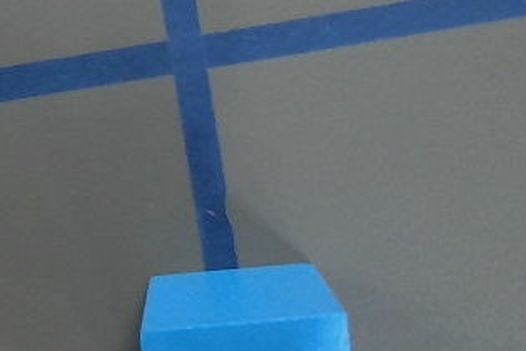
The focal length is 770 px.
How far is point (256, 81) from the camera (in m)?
0.228
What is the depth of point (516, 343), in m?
0.229
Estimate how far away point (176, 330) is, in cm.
18.2
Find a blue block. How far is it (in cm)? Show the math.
Pixel: (257, 315)
Opposite edges: (146, 308), (347, 324)
Span in pixels = √((347 − 146)² + (324 − 308)²) = 202 px
Physical span ≈ 5.1 cm
Distance = focal length × physical span ÷ span in pixels = 770 × 5.1 ÷ 202 = 19.4 cm
